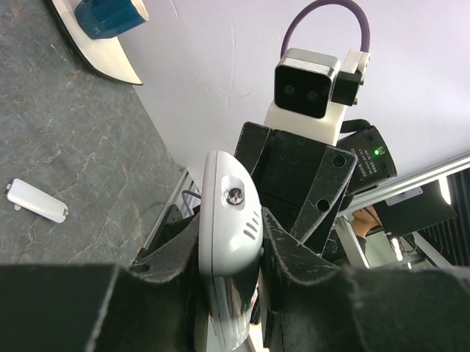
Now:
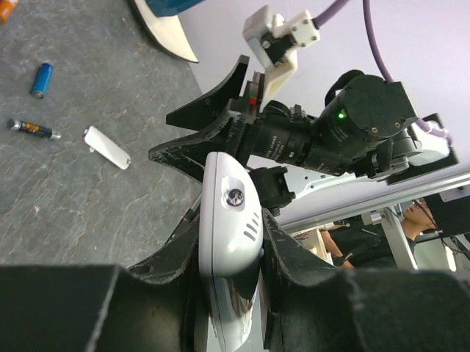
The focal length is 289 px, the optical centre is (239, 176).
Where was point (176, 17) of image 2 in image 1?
[116, 38]
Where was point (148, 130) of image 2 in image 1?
[89, 169]
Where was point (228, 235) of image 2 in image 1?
moved
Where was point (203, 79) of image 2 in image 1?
[149, 101]
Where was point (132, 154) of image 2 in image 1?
[70, 201]
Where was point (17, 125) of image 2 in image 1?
out of view
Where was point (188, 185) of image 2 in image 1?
[138, 221]
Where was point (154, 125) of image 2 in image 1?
[95, 162]
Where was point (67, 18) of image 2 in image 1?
out of view
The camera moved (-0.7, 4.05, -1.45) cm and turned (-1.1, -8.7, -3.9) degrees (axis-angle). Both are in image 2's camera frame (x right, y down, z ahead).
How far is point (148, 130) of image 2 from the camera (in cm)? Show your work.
Match in image 1: (89, 169)
Lens distortion: small
With the camera's turn undone = (89, 169) rotated by (1.1, 8.7, 3.9) degrees = (142, 156)
Parallax in y = 156 - 130 = 26 px
Pixels from centre = 156 - 176 = -20 px
Depth = (focal length · move down - pixels from centre · move ahead) / parallax = (289 · 4.05 - (-20) · (-1.45)) / 26 = (1170.45 - 29) / 26 = 1141.45 / 26 = 43.9 cm
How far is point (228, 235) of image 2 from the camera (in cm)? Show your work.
Match in image 1: it moved, so can't triangulate
Depth by eye ≈ 7.9 cm
